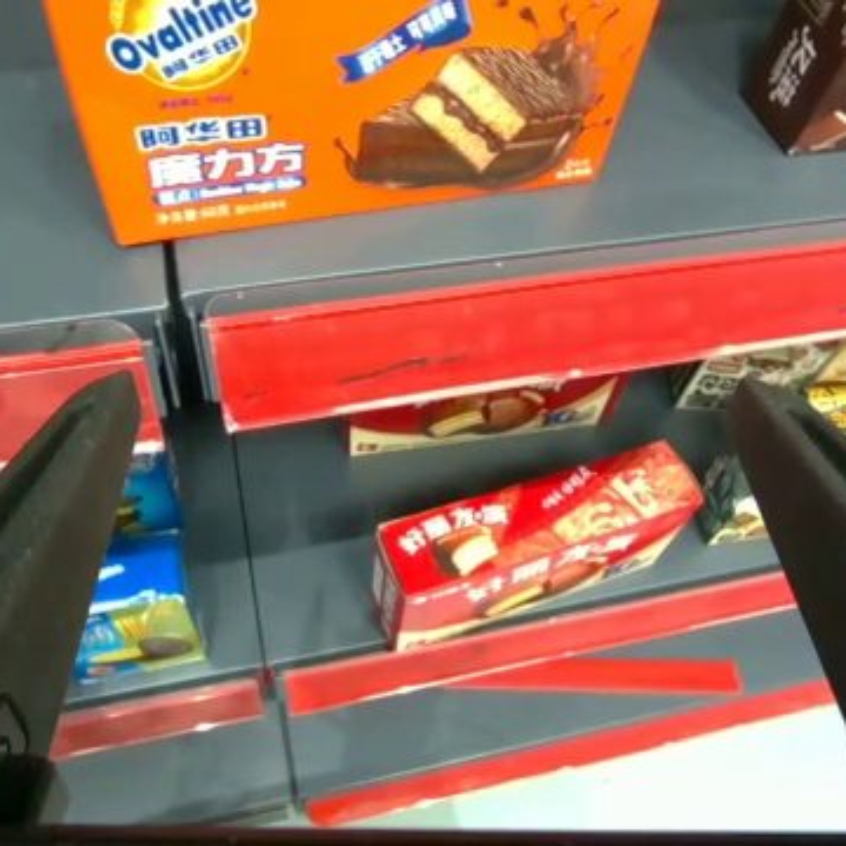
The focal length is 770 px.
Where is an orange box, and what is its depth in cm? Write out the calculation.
Location: (276, 109)
Opposite edges: (81, 122), (614, 122)
Span in pixels = 614 − 81 = 533 px
Physical span ≈ 17.2 cm
Distance = focal length × physical span / span in pixels = 770 × 17.2 / 533 = 24.8 cm
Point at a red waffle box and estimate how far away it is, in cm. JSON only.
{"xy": [520, 544], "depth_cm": 53.8}
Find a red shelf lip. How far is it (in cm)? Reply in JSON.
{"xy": [323, 360], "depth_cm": 25.9}
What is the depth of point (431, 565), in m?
0.52
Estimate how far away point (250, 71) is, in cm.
21.7
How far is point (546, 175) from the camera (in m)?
0.28
